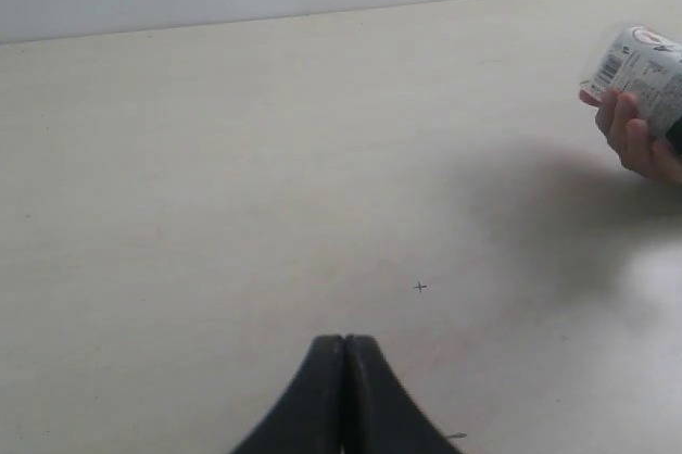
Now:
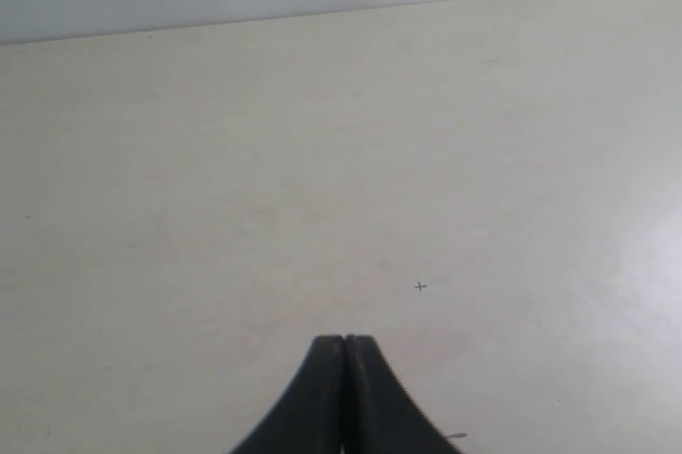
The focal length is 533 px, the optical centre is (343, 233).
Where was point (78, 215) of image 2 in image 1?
[78, 215]
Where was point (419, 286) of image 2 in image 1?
[419, 286]
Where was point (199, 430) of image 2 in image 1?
[198, 430]
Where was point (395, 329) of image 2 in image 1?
[395, 329]
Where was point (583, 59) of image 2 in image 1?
[582, 60]
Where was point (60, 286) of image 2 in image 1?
[59, 285]
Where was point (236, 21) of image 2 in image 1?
[235, 21]
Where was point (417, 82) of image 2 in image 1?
[417, 82]
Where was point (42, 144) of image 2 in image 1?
[42, 144]
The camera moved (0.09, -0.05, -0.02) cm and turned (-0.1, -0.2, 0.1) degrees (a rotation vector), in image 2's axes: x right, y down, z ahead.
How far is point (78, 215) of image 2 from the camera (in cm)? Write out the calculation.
In image 1: (78, 215)
Lens distortion: small
Without the rotation = (78, 215) rotated by (0.1, 0.2, -0.1) degrees = (80, 215)
Disparity in x = 80 - 78 = 2 px, too small to triangulate
Estimated depth ≈ 38.8 cm
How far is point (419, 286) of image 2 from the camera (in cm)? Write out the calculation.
In image 1: (419, 286)
Lens distortion: small
Without the rotation = (419, 286) rotated by (0.1, 0.2, -0.1) degrees = (421, 285)
Disparity in x = 421 - 419 = 2 px, too small to triangulate
Estimated depth ≈ 38.6 cm
